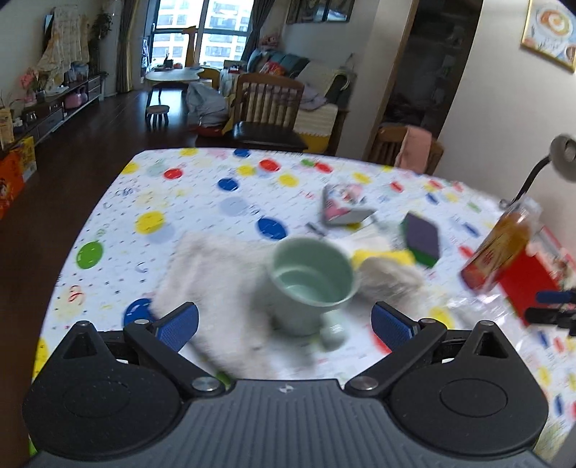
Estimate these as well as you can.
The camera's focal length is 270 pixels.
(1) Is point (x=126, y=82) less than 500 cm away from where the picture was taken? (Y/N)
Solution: Y
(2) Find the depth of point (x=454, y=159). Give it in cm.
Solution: 106.5 cm
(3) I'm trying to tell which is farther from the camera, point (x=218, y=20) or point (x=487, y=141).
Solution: Point (x=218, y=20)
